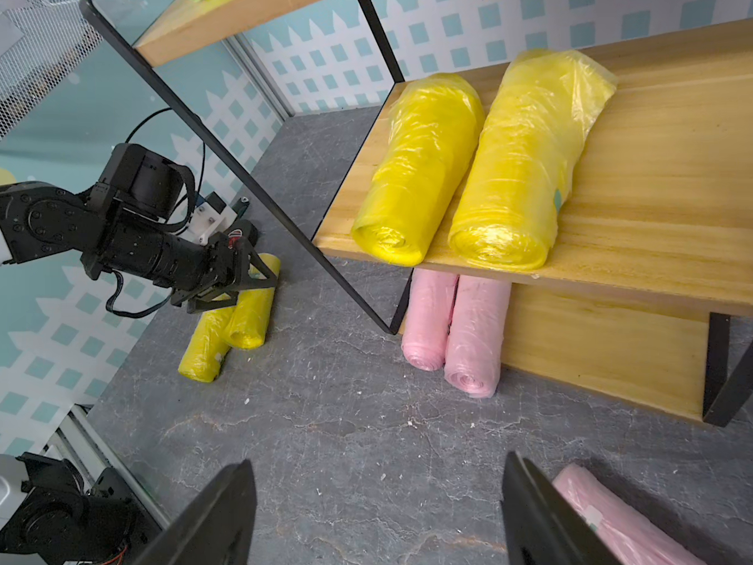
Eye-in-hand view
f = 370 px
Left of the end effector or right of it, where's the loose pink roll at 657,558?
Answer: right
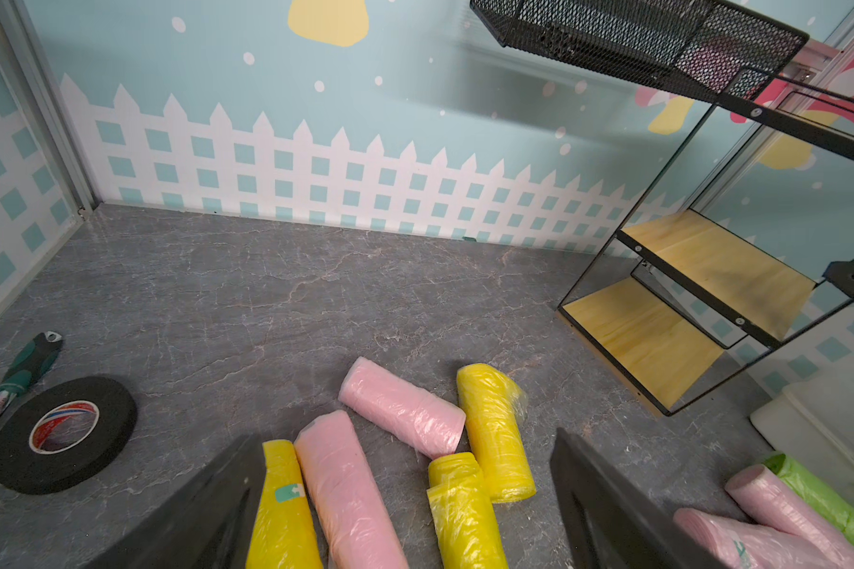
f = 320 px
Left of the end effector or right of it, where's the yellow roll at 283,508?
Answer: left
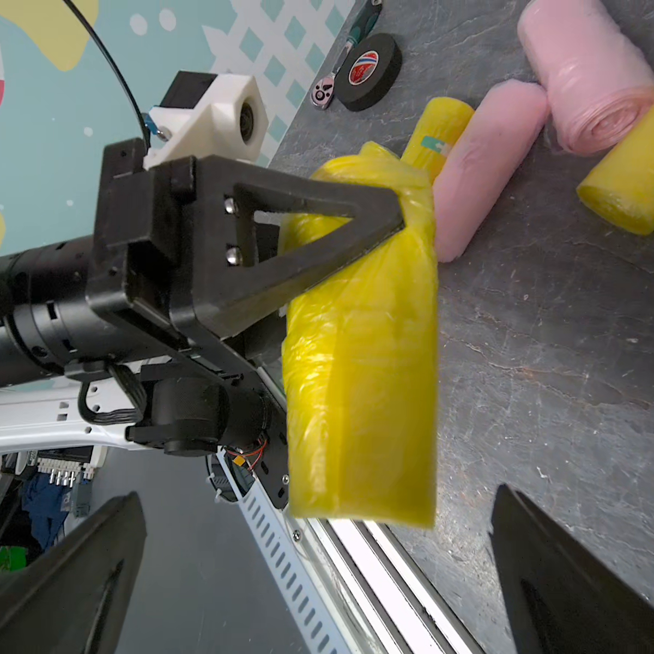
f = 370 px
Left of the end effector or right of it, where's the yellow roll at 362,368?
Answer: right
